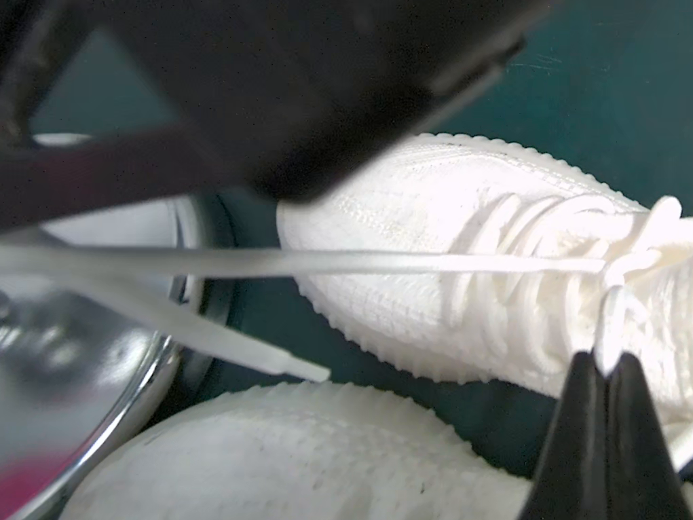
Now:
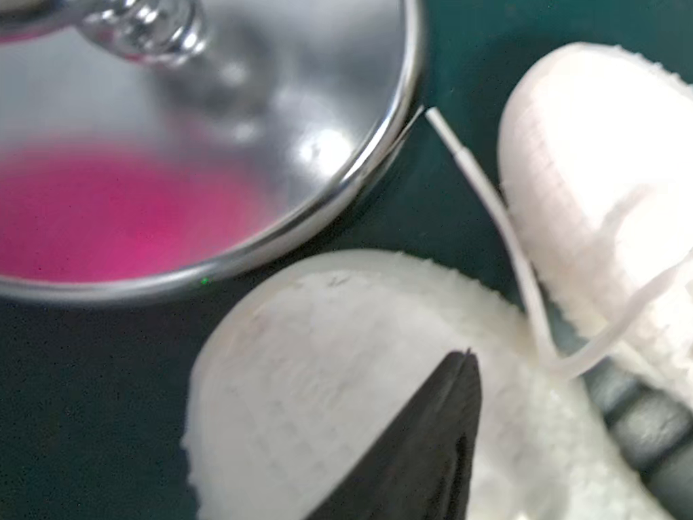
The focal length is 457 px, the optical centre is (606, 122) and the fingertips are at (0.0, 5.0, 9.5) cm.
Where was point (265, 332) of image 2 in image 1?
[90, 506]
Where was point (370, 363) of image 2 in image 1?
[188, 485]
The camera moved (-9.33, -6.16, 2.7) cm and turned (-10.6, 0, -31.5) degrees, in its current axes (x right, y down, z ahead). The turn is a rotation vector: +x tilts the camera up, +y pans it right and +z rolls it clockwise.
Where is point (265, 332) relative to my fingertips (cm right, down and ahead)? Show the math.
Same point in image 1: (90, 506)
Lens distortion: small
Without the rotation = (90, 506) rotated by (10.6, 0, 31.5) degrees = (32, 97)
Shift in y = 97 - 332 = -235 px
Pixels from centre = 97 - 122 = -25 px
Depth = (focal length · move down - pixels from centre · move ahead) / shift = (457 · (-6.16) - (-25) · 2.7) / (-235) = (-2815.12 - (-67.5)) / (-235) = -2747.62 / (-235) = 11.7 cm
Right of the camera ≈ -8.8 cm
Down from the camera ≈ 5.1 cm
From the fingertips = (right, down, depth) - fingertips = (-8.8, 5.1, 11.7) - (0.0, 5.0, 9.5) = (-8.8, 0.1, 2.2) cm
Would closing now pinch that exact spot? no
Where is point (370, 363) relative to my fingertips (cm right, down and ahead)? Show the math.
Same point in image 1: (188, 485)
Lens distortion: small
Without the rotation = (188, 485) rotated by (10.6, 0, 31.5) degrees = (121, 128)
Shift in x = 121 - 370 = -249 px
Pixels from centre = 121 - 606 = -485 px
Depth = (focal length · move right - pixels from centre · move ahead) / shift = (457 · (-9.33) - (-485) · 2.7) / (-249) = (-4263.81 - (-1309.5)) / (-249) = -2954.31 / (-249) = 11.9 cm
Right of the camera ≈ -6.2 cm
Down from the camera ≈ 6.0 cm
From the fingertips = (right, down, depth) - fingertips = (-6.2, 6.0, 11.9) - (0.0, 5.0, 9.5) = (-6.2, 1.0, 2.4) cm
Would closing now pinch that exact spot? no
